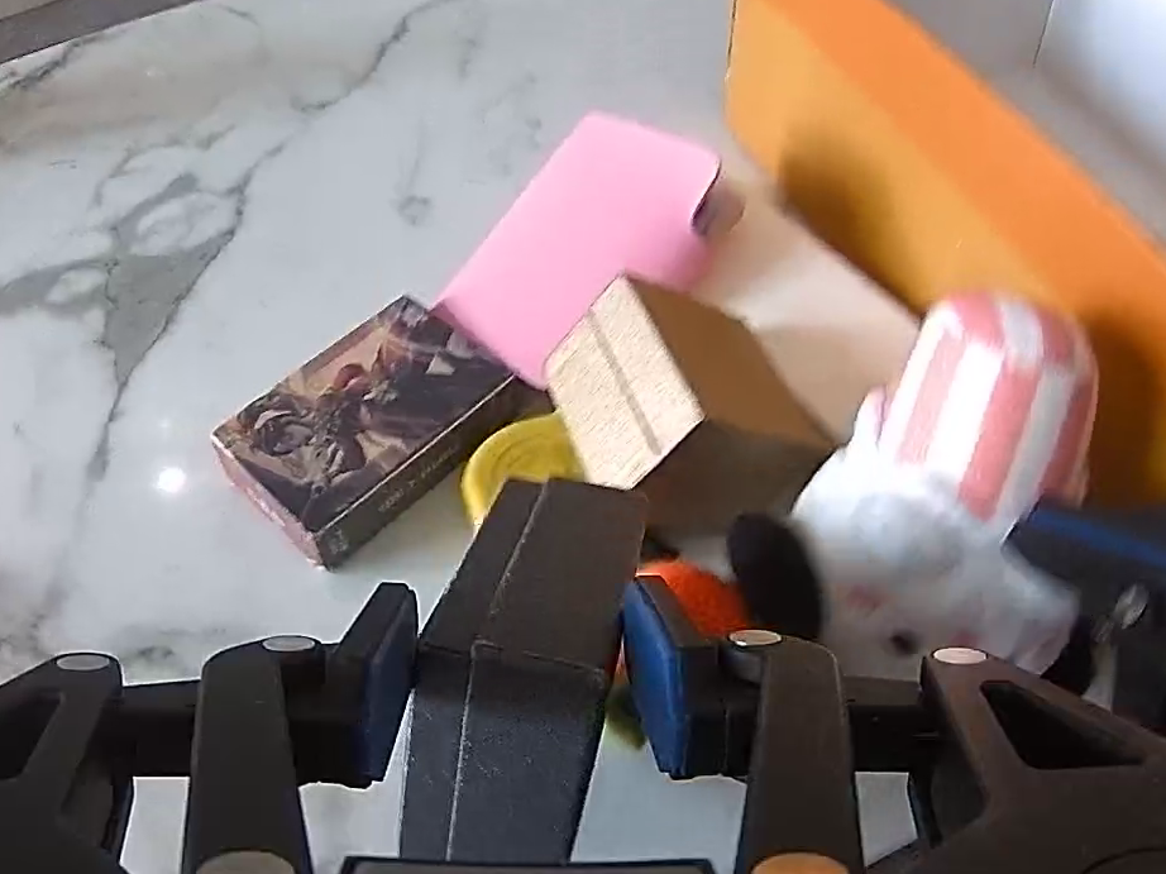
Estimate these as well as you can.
[request] To centre the dark picture box at (373, 418) in the next shot, should the wrist yaw right or left?
[reply] left
[request] Does moving the open orange box at (968, 190) to the image centre require increasing its x-coordinate?
[reply] no
